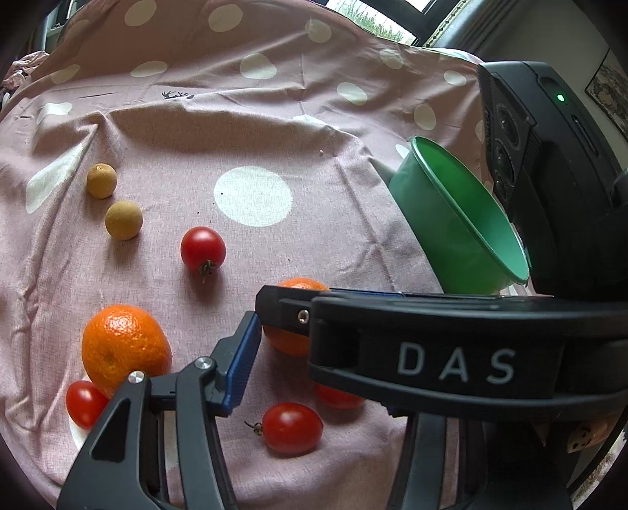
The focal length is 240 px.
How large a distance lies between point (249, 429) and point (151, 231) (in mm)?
135

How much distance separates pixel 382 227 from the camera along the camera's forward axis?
19.3 centimetres

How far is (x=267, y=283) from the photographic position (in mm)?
152

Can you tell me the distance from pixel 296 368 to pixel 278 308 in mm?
54

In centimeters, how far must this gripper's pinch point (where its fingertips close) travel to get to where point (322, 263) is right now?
5.5

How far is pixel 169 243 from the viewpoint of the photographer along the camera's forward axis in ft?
0.445

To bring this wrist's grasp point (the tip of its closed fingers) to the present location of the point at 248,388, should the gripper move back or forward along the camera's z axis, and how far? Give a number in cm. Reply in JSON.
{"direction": "back", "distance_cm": 2.0}

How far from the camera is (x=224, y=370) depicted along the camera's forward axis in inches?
2.75

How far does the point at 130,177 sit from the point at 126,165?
16 mm

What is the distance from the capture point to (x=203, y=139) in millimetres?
186

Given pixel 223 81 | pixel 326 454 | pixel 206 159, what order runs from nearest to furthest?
pixel 326 454, pixel 206 159, pixel 223 81

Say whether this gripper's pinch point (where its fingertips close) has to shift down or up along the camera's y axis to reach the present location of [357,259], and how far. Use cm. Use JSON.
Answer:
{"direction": "up", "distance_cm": 3.3}

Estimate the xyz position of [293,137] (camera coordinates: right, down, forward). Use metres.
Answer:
(-0.022, -0.122, 0.224)

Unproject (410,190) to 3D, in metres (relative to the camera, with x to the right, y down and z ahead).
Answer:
(0.086, -0.059, 0.198)

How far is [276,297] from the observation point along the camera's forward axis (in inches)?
3.87

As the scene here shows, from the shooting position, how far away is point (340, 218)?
0.201 meters

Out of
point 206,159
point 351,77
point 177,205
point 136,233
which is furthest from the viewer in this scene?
point 351,77

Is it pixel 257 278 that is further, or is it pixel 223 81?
pixel 223 81

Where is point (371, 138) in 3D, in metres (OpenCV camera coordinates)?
(0.094, -0.198, 0.359)

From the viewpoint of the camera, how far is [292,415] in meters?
0.093

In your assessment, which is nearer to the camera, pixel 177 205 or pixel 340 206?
pixel 177 205

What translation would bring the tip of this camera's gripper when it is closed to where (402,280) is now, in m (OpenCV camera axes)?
(0.068, -0.016, 0.048)

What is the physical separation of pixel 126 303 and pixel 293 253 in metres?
0.118

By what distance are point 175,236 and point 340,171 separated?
0.532ft

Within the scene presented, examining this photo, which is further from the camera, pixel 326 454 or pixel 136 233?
pixel 136 233

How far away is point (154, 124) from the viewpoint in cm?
15.9

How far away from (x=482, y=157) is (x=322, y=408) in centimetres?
69.0
